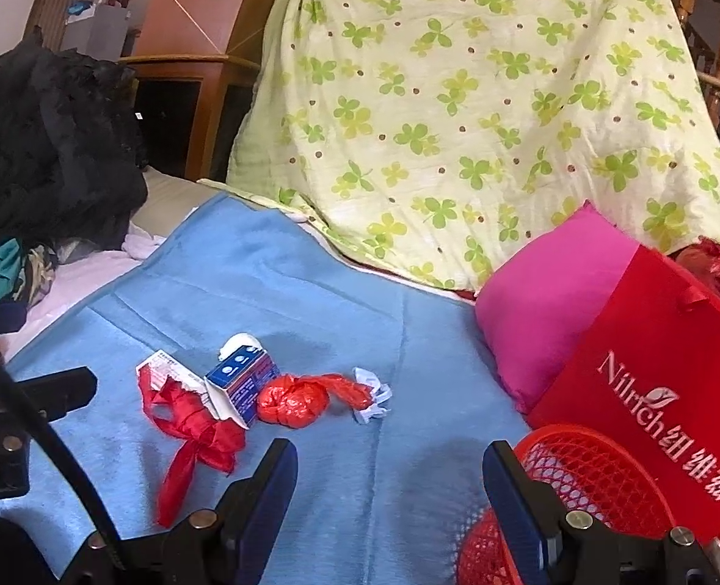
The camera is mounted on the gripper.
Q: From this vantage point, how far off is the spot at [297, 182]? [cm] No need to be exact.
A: roughly 109cm
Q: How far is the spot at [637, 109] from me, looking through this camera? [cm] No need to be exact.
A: roughly 61cm
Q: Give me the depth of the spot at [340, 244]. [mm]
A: roughly 927mm
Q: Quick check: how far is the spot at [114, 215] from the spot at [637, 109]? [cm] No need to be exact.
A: roughly 118cm
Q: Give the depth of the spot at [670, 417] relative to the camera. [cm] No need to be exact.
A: roughly 30cm
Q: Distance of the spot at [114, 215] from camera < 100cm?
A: yes
